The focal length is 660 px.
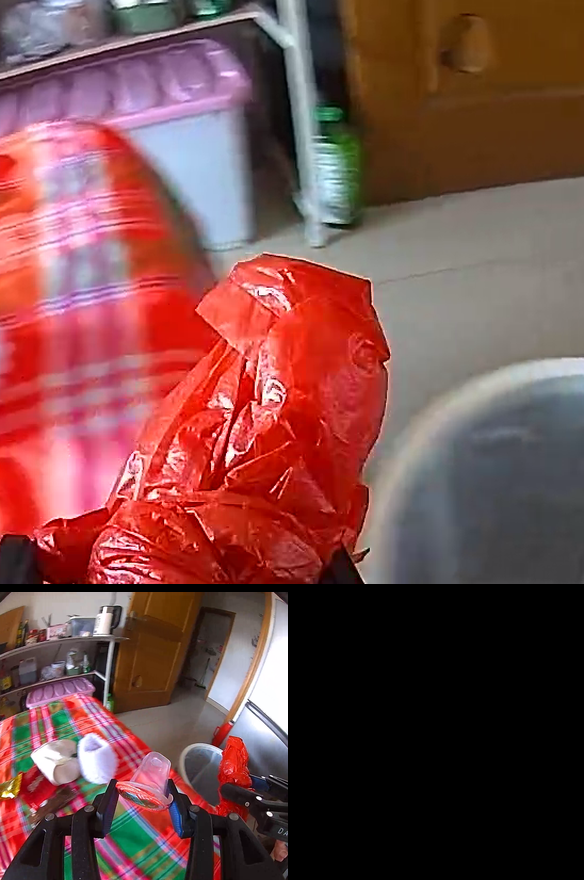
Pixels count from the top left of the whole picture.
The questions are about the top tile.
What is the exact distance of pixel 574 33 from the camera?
119.3cm

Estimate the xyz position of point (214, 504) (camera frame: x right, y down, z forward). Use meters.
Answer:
(-0.011, 0.032, 0.095)

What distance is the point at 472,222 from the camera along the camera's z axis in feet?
4.160

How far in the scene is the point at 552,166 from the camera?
1360 mm

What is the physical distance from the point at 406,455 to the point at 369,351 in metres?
0.192

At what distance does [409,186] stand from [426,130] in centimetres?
12.6

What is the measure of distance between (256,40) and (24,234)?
3.618 ft

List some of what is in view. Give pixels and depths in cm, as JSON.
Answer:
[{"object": "crumpled red plastic bag", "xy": [223, 570], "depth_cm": 9.2}]

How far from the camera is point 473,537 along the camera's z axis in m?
0.361

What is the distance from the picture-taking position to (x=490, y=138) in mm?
1289

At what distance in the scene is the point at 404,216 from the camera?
51.08 inches

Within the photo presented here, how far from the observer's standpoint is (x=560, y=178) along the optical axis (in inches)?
54.86

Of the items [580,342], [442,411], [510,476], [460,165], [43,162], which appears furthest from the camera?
[460,165]

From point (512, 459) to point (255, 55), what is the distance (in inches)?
47.64

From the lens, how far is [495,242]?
1.219m

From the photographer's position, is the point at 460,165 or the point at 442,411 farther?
the point at 460,165

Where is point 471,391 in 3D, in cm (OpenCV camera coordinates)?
(8.9, 4.6, 31.3)

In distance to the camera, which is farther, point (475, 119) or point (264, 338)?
point (475, 119)
